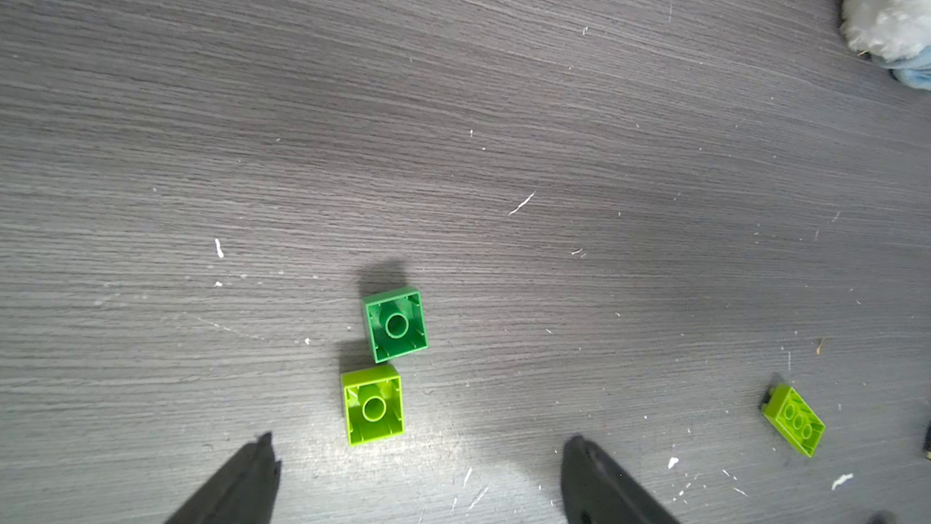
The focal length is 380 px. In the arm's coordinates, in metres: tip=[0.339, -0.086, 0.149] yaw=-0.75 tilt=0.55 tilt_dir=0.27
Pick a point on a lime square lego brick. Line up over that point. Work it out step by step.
Lime square lego brick: at (370, 387)
Spot straight below the gripper: (342, 342)
Gap right in the image ≈ 0.013 m
Gap up in the image ≈ -0.022 m
Image right, in the arm's axes = (cos(yaw), sin(yaw)) = (cos(-0.75), sin(-0.75)) = (0.732, -0.682)
Image up, in the arm's axes = (-sin(yaw), cos(yaw)) = (0.682, 0.732)
Move = gap right × image right + gap up × image up = 0.013 × (0.732, -0.682) + (-0.022) × (0.682, 0.732) = (-0.005, -0.025) m
Target = tip + move = (0.339, -0.086) + (-0.005, -0.025) = (0.334, -0.111) m
Length of the move = √((-0.005)² + (-0.025)²) = 0.025 m
Lined up before the move (within 0.02 m)? 0.025 ≥ 0.02, so no
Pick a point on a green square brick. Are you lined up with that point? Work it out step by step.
Green square brick: at (392, 310)
Spot straight below the gripper: (342, 342)
Gap right in the image ≈ 0.026 m
Gap up in the image ≈ 0.019 m
Image right, in the arm's axes = (cos(yaw), sin(yaw)) = (cos(-0.75), sin(-0.75)) = (0.732, -0.682)
Image up, in the arm's axes = (-sin(yaw), cos(yaw)) = (0.682, 0.732)
Move = gap right × image right + gap up × image up = 0.026 × (0.732, -0.682) + 0.019 × (0.682, 0.732) = (0.032, -0.004) m
Target = tip + move = (0.339, -0.086) + (0.032, -0.004) = (0.371, -0.090) m
Length of the move = √(0.032² + (-0.004)²) = 0.032 m
Lined up (within 0.02 m)? 0.032 ≥ 0.02, so no
